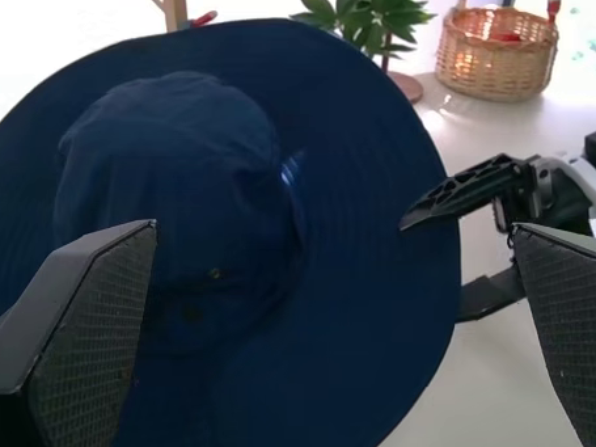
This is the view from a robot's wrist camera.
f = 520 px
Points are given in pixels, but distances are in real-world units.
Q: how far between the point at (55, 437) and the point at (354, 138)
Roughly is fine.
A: 20 cm
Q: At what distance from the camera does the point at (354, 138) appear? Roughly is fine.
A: 24 cm
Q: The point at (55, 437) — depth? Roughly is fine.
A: 6 cm
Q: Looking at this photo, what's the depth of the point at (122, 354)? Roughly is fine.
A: 9 cm
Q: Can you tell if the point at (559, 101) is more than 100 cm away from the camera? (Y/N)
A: N
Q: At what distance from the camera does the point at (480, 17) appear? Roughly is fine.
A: 87 cm
